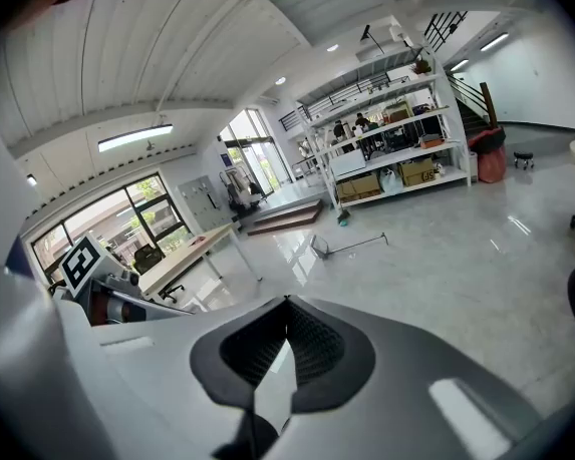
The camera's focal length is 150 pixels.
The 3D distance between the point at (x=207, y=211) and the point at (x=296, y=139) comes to 571 cm.
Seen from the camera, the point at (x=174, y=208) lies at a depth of 335 cm.
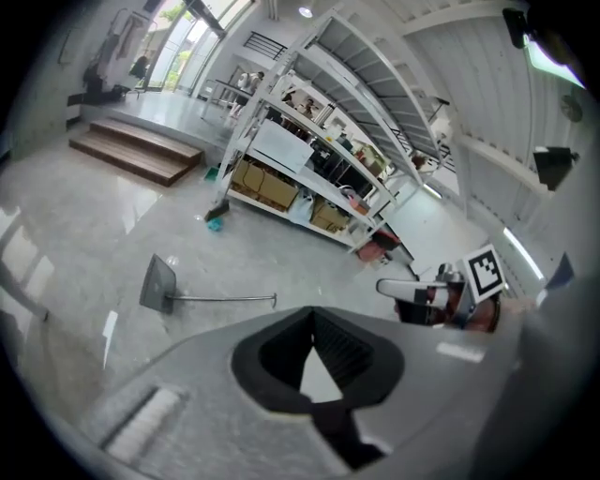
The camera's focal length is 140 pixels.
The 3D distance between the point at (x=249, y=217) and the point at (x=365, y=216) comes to 137 cm.
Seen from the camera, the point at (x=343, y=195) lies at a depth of 179 cm.
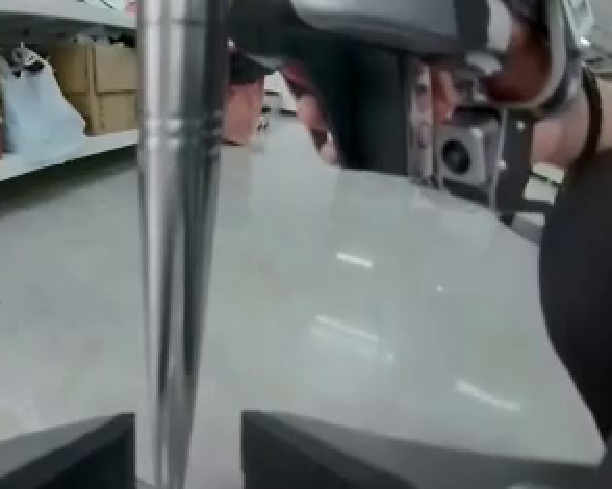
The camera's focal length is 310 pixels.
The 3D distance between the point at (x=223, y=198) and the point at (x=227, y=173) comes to 33 cm.
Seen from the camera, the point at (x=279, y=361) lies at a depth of 46 cm.
